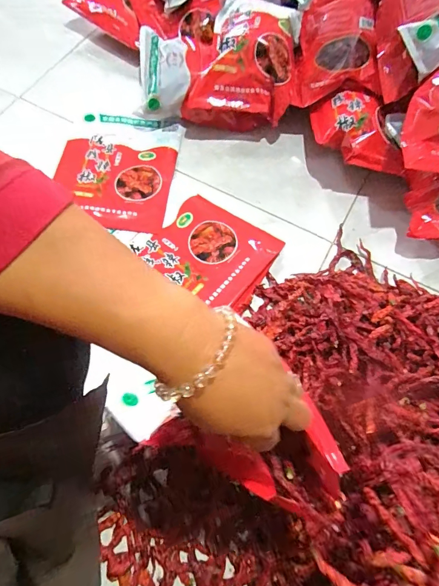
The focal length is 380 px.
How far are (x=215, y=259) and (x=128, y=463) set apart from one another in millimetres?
388

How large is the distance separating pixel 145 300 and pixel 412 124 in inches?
25.64

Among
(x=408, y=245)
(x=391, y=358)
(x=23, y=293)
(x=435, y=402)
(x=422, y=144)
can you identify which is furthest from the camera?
(x=408, y=245)

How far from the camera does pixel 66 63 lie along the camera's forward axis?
98.5cm

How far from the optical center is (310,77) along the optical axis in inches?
31.74

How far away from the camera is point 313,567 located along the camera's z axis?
50.1 cm

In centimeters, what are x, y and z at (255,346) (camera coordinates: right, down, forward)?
(2.6, 3.8, 26.5)

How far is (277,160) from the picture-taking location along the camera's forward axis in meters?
0.864

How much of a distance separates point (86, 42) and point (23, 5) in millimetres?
226

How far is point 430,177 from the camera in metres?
0.730

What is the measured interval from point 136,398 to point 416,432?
38.5cm

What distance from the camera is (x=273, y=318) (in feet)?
2.110

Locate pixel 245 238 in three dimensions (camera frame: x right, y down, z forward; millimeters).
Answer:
(53, -108, 765)

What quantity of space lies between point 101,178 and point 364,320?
58.7 centimetres

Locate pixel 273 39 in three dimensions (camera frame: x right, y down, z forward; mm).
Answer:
(104, -485, 747)

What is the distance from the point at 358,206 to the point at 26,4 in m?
1.007

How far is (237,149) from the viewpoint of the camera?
876 mm

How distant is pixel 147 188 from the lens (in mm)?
805

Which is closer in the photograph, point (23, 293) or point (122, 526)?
point (23, 293)

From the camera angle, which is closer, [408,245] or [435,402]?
[435,402]

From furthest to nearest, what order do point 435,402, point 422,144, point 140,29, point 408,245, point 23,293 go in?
point 140,29 > point 408,245 > point 422,144 > point 435,402 > point 23,293

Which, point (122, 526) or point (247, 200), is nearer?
point (122, 526)

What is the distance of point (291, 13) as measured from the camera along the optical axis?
0.803 m
